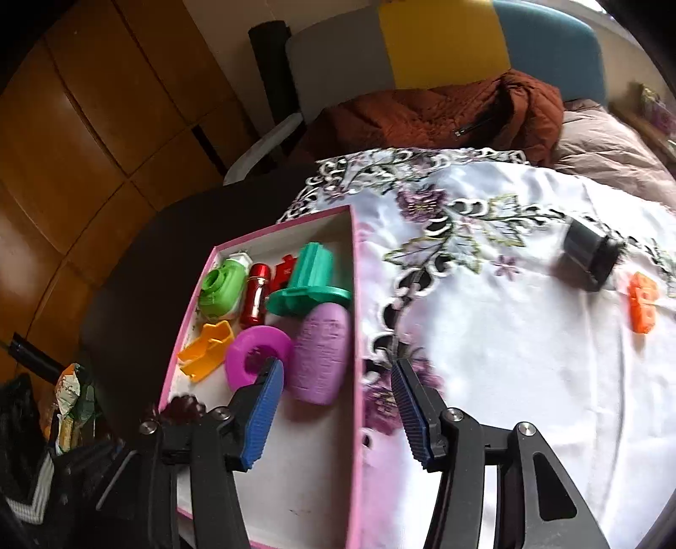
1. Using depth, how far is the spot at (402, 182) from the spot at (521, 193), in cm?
approx 15.0 cm
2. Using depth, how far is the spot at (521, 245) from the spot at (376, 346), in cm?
approx 16.4 cm
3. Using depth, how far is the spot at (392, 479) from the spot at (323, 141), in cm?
approx 72.2 cm
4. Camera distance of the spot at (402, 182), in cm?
29.4 cm from the camera.
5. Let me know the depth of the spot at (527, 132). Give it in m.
Around 0.328 m.
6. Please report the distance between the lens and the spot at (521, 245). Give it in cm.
The camera is 19.2 cm from the spot at (521, 245).
